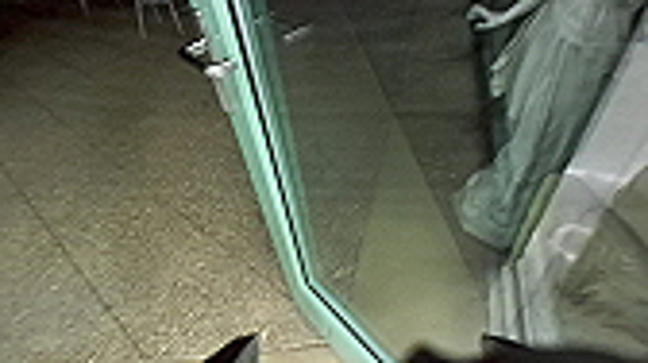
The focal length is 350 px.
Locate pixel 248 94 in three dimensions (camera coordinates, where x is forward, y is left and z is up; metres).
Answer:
(0.586, 0.125, 0.147)

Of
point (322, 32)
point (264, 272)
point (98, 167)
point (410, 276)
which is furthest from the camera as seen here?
point (98, 167)

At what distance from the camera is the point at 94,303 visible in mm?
1296

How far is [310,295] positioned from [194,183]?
952 mm

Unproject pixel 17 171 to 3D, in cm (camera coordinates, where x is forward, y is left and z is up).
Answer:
(186.6, 164.3, 5.3)

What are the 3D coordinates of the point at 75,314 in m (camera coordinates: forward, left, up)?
(1.274, 0.910, -0.489)

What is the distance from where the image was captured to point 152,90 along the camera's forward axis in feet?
6.855

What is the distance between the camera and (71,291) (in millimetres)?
1342

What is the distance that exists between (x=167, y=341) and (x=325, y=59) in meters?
1.103

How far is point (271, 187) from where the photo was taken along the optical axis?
0.827 m

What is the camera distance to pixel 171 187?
166.4 cm

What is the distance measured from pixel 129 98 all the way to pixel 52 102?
506 mm

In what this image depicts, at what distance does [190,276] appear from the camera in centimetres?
132.9

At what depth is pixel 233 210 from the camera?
1.524m

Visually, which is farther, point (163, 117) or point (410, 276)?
point (163, 117)

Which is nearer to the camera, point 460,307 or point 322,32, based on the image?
point 322,32

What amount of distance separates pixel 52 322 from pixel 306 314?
991 millimetres

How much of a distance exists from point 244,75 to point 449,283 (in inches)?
32.26

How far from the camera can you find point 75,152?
1.930 meters

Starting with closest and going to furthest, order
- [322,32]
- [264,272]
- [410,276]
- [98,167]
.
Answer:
[322,32], [410,276], [264,272], [98,167]

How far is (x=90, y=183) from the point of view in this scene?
1.746m

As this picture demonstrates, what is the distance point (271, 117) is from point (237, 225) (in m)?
0.916
